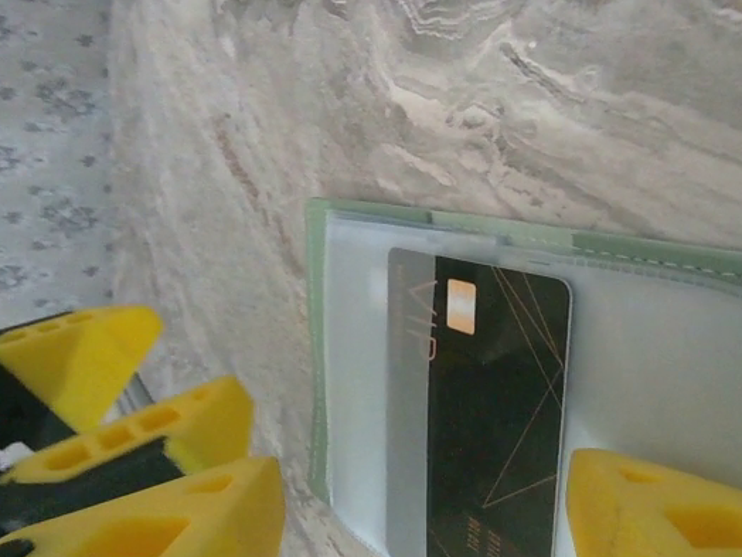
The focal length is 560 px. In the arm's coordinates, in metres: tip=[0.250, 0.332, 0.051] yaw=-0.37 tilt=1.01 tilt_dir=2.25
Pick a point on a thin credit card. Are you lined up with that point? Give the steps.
Thin credit card: at (489, 329)
Going straight down, the gripper lands at: (539, 445)
Offset right in the image ≈ -0.012 m
Offset up in the image ≈ 0.022 m
Image right, in the arm's axes = (cos(yaw), sin(yaw)) = (cos(-0.37), sin(-0.37)) = (0.932, -0.362)
Image up, in the arm's axes = (-sin(yaw), cos(yaw)) = (0.362, 0.932)
Move = offset right × image right + offset up × image up = -0.012 × (0.932, -0.362) + 0.022 × (0.362, 0.932) = (-0.003, 0.025) m
New position = tip + move = (0.250, 0.332) + (-0.003, 0.025) = (0.247, 0.357) m
Length of the move = √((-0.003)² + 0.025²) = 0.025 m
Lined up (within 0.02 m)? 0.025 ≥ 0.02, so no
